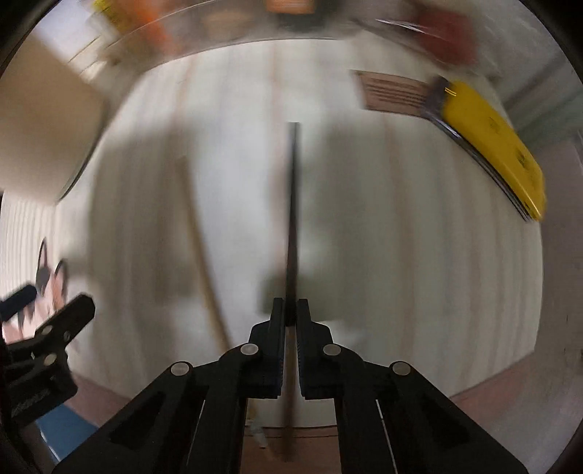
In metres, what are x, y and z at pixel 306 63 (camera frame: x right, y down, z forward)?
(0.011, -0.142, 0.129)

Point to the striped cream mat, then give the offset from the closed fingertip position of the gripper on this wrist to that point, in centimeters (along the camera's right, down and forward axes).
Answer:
(400, 255), offset (6.2, -3.3, -1.0)

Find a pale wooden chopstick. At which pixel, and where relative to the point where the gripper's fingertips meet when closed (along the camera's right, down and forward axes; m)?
(204, 255), offset (-0.051, -0.033, -0.007)

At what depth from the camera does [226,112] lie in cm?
12.8

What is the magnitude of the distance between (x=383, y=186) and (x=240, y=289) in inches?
3.99

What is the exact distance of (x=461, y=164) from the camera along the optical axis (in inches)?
4.78

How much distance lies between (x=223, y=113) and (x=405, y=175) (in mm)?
126

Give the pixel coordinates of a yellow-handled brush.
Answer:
[488, 142]

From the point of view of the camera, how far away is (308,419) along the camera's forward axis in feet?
0.38

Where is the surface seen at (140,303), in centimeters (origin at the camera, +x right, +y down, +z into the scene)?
(-10.1, 3.7, 12.2)

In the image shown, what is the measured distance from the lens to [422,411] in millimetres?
42

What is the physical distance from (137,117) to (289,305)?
0.19 meters

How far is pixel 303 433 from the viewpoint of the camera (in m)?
0.11

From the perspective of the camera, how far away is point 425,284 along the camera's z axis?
0.388 feet

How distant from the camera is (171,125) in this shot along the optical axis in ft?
0.42

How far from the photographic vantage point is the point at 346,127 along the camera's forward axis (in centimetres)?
12.5

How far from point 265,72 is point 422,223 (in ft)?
0.50

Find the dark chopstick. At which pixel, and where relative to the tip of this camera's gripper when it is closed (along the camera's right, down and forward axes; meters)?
[292, 218], offset (-0.001, -0.053, -0.007)
